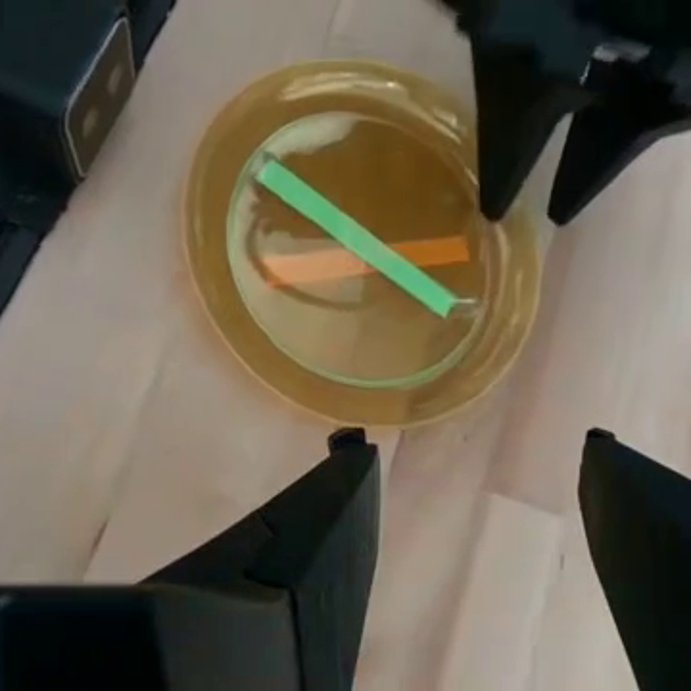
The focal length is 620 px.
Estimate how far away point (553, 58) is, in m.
0.204
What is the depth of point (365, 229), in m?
0.270
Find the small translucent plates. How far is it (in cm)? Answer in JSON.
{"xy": [367, 331], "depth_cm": 26.4}
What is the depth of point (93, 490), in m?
0.209
